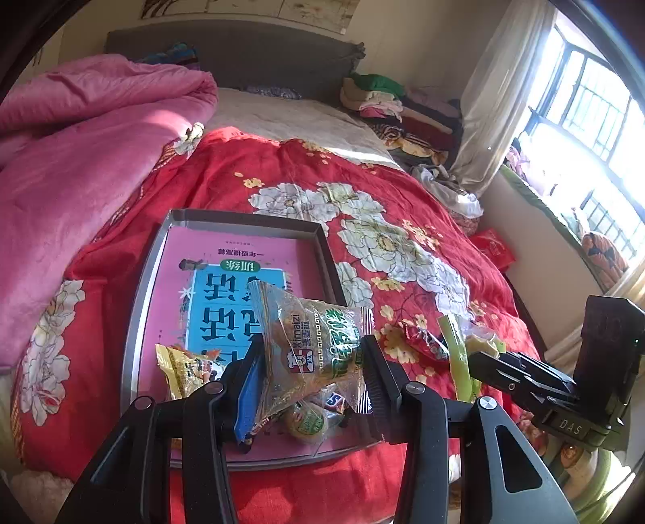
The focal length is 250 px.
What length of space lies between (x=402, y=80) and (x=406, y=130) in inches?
34.63

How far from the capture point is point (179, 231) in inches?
11.75

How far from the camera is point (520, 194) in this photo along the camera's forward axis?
1238mm

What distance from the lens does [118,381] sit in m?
0.167

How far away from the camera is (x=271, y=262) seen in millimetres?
325

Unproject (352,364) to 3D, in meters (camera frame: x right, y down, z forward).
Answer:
(0.016, 0.040, 0.107)

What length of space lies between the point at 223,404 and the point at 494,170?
197.1cm

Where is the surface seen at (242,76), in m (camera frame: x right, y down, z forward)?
(-0.561, -1.495, 1.353)

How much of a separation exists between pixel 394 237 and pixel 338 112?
4.531 feet

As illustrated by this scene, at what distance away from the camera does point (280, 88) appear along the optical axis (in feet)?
4.665

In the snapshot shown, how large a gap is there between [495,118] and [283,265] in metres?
1.935

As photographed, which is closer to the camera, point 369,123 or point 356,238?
point 356,238

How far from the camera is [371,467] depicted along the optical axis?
18.7 cm

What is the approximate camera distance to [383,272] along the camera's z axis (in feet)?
1.234

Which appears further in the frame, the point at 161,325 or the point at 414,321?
the point at 414,321

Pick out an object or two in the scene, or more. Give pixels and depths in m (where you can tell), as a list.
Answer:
- grey tray (134, 323): 0.190 m
- clear Ximaizi snack packet (310, 346)
- yellow packet (185, 369): 0.138 m

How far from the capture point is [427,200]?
652 mm

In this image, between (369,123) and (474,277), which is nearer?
(474,277)
